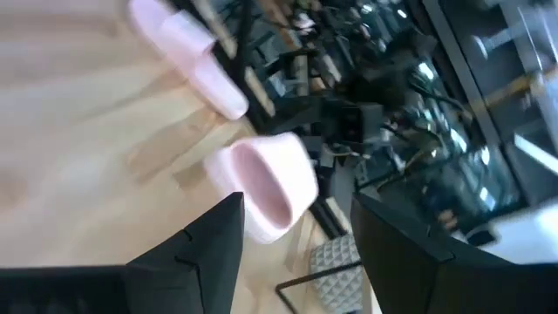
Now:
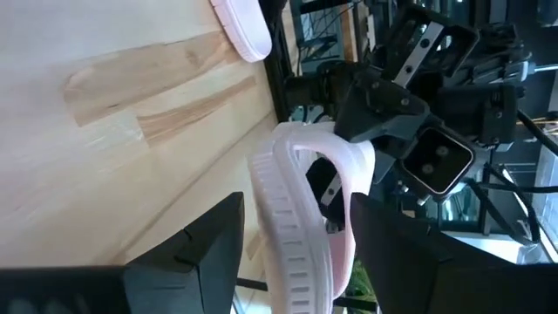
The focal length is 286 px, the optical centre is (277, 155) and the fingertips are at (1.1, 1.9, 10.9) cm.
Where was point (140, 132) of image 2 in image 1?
[177, 183]
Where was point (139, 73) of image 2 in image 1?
[165, 146]
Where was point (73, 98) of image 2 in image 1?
[134, 170]
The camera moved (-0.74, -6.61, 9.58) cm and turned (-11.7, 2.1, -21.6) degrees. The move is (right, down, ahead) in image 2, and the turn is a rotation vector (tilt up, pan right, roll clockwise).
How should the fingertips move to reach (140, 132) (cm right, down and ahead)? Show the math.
Same point in image 1: (177, 183)
Lens distortion: small
Corrected for the turn = (177, 183) rotated by (11.7, -2.1, 21.6) degrees = (171, 84)
Shift in y = 84 − 132 = -48 px
Pixels from centre = 84 − 155 = -71 px
Depth = (focal length × move down − pixels from centre × move ahead) ÷ shift = (286 × (-6.61) − (-71) × 9.58) ÷ (-48) = (-1890.46 − (-680.18)) ÷ (-48) = -1210.28 ÷ (-48) = 25.2 cm
Right of the camera = (x − centre x) × depth ÷ focal length = (140 − 277) × 25.2 ÷ 286 = -12.1 cm
Down from the camera = (y − centre y) × depth ÷ focal length = (132 − 155) × 25.2 ÷ 286 = -2.0 cm
Offset = (right, down, depth) − fingertips = (-12.1, -2.0, 25.2) − (1.1, 1.9, 10.9) = (-13.2, -3.9, 14.3) cm
Between the fingers? no
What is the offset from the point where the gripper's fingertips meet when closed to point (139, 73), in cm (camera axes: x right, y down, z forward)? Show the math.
Same point in image 1: (165, 146)
Lens distortion: small
Corrected for the turn = (165, 146) rotated by (11.7, -2.1, 21.6) degrees = (171, 41)
Shift in x = 171 − 139 = 32 px
Pixels from centre = 171 − 277 = -106 px
Depth = (focal length × move right − pixels from centre × move ahead) ÷ shift = (286 × (-0.74) − (-106) × 9.58) ÷ 32 = (-211.64 − (-1015.48)) ÷ 32 = 803.84 ÷ 32 = 25.1 cm
Right of the camera ≈ -12.4 cm
Down from the camera ≈ -7.3 cm
Offset = (right, down, depth) − fingertips = (-12.4, -7.3, 25.1) − (1.1, 1.9, 10.9) = (-13.5, -9.2, 14.2) cm
Between the fingers? no
